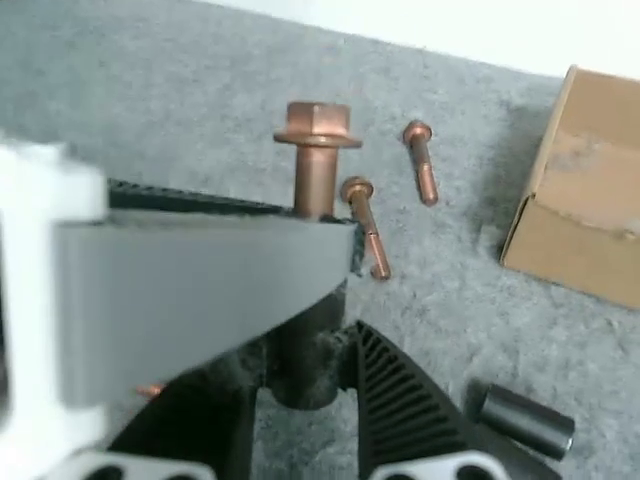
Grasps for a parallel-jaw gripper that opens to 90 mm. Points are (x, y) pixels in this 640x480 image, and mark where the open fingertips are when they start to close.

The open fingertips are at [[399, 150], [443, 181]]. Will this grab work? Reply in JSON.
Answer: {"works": false, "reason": "slips"}

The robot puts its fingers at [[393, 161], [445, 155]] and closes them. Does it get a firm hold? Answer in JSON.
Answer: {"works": true}

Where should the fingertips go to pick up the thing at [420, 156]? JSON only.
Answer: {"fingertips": [[397, 168], [444, 165]]}

